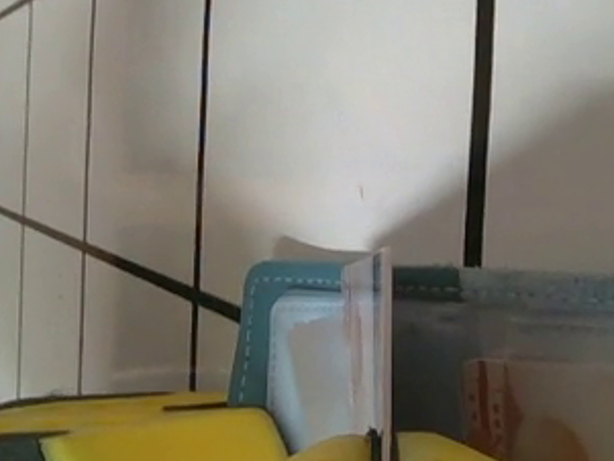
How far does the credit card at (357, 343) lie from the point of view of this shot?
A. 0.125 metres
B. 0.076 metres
A. 0.125 metres
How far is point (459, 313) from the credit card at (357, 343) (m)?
0.017 metres
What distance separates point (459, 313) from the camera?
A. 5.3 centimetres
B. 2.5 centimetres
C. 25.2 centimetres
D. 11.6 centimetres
D. 11.6 centimetres
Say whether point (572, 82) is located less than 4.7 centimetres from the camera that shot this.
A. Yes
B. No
B. No
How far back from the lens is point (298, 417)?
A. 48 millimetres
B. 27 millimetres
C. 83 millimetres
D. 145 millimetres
D. 145 millimetres
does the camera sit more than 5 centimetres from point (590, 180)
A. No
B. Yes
B. Yes
